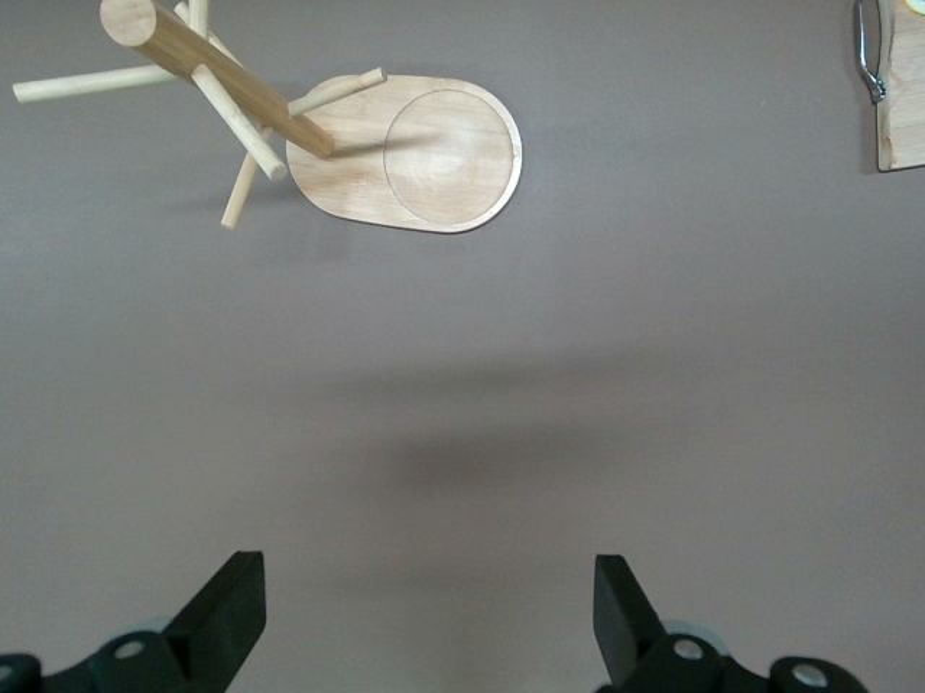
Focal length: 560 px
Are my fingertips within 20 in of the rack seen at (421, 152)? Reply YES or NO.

YES.

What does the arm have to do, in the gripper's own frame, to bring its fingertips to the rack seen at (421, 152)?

1.3 in left, 8.5 in up and 14.7 in forward.

